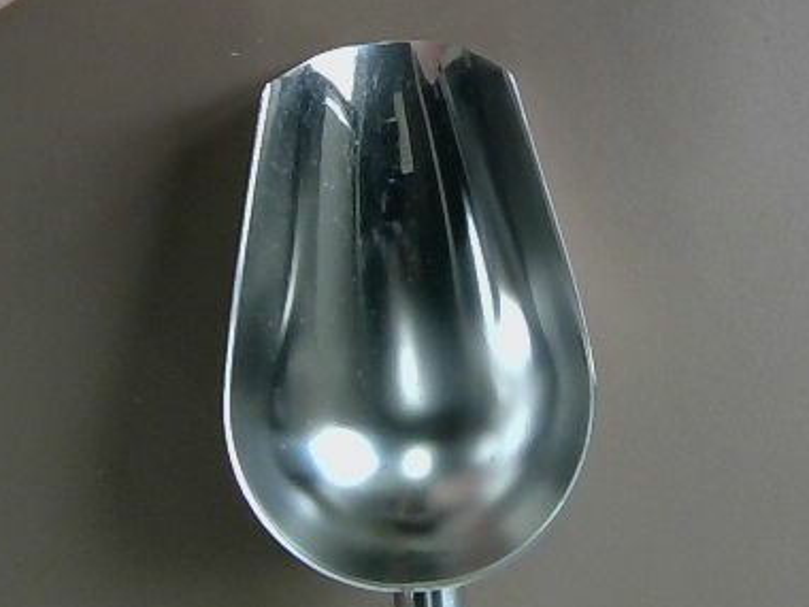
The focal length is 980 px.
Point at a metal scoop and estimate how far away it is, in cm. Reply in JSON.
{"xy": [409, 390], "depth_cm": 27.7}
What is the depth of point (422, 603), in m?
0.26
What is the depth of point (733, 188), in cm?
30.7
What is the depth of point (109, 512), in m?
0.30
